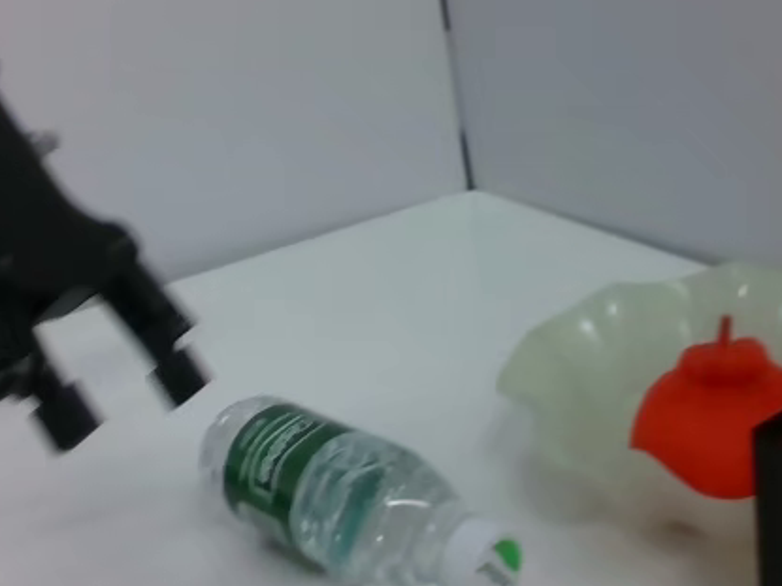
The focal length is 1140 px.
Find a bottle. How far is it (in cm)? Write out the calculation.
Location: (349, 500)
Endpoints: (325, 568), (400, 448)
Size in pixels = sqrt((400 - 325)^2 + (568 - 448)^2) = 142 px
Actual size ≈ 6.0 cm
Distance from the camera = focal length * actual size / size in pixels = 1140 * 6.0 / 142 = 48.2 cm
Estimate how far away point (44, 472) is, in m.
0.651
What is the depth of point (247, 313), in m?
0.841
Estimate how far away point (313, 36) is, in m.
0.945
